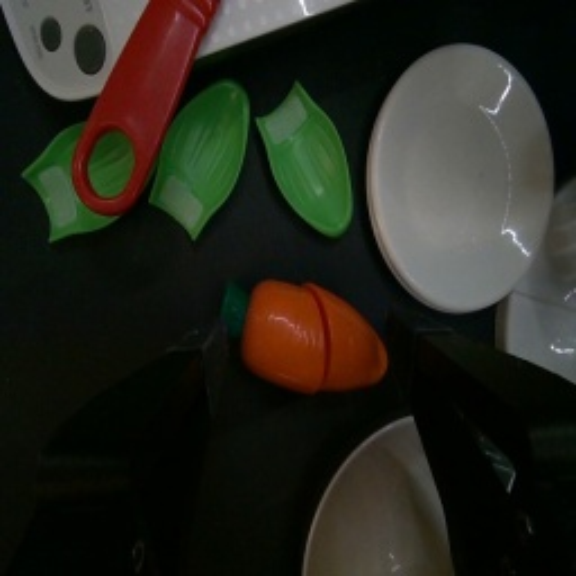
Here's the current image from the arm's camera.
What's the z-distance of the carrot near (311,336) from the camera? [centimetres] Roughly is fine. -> 15 cm
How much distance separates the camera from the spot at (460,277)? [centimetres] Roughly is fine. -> 18 cm
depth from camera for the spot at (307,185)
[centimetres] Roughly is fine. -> 17 cm
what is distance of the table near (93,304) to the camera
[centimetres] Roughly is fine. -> 17 cm
